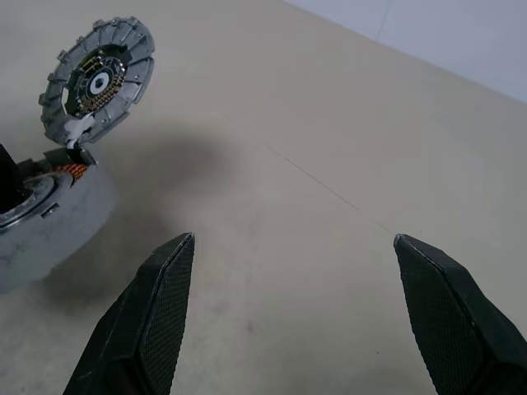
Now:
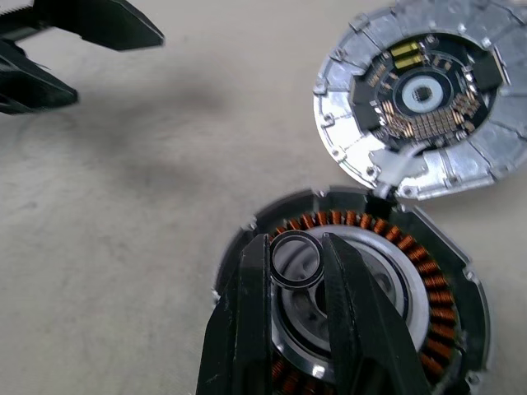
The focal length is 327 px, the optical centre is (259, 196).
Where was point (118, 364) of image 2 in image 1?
out of view
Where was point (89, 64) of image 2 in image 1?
out of view
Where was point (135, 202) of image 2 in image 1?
out of view
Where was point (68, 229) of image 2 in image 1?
out of view
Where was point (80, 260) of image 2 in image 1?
out of view
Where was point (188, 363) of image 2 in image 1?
out of view
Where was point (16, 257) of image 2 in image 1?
out of view
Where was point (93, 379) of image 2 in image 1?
out of view
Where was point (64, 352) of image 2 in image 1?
out of view
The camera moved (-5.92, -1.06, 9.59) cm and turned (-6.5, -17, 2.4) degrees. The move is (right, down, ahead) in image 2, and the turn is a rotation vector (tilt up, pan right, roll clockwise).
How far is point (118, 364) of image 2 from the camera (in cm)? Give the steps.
In image 1: out of view, so can't triangulate
Depth by eye ~ 12.4 cm
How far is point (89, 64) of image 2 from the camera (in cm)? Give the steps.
In image 1: out of view, so can't triangulate
Depth by eye ~ 26.5 cm
